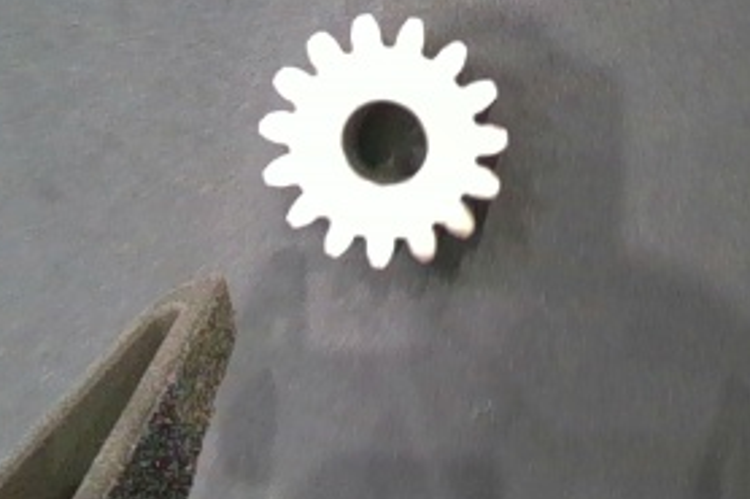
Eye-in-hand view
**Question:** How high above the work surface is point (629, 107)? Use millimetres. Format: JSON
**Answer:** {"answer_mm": 0}

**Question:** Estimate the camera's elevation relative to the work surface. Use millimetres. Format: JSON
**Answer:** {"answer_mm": 179}

